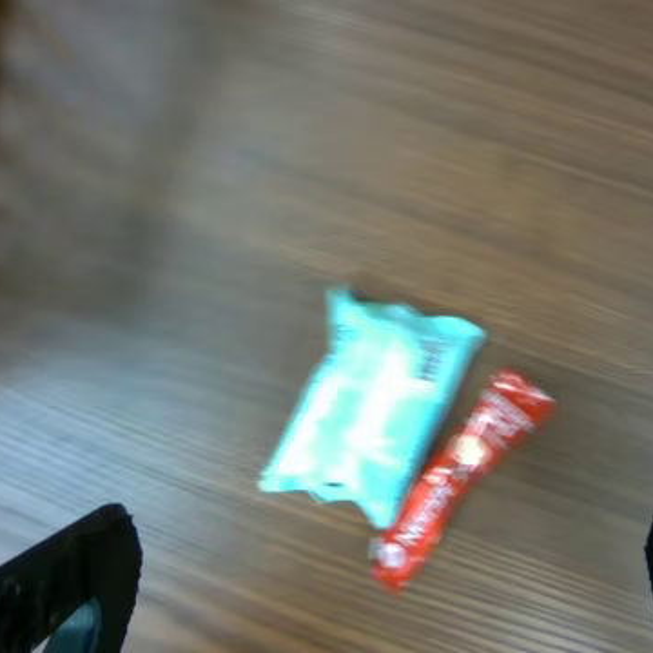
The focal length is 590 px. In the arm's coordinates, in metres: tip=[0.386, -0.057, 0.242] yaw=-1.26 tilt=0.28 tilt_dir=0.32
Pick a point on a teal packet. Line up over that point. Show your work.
Teal packet: at (389, 372)
Going straight down, the gripper lands at: (395, 316)
Error right in the picture ≈ -0.003 m
Error up in the picture ≈ -0.028 m
Picture right, in the arm's axes = (cos(yaw), sin(yaw)) = (cos(-1.26), sin(-1.26)) = (0.306, -0.952)
Picture up, in the arm's axes = (-sin(yaw), cos(yaw)) = (0.952, 0.306)
Move = error right × picture right + error up × picture up = -0.003 × (0.306, -0.952) + (-0.028) × (0.952, 0.306) = (-0.028, -0.006) m
Goal = tip + move = (0.386, -0.057) + (-0.028, -0.006) = (0.358, -0.063) m
Length of the move = √((-0.028)² + (-0.006)²) = 0.029 m
Already lined up (within 0.02 m)? 0.029 ≥ 0.02, so no
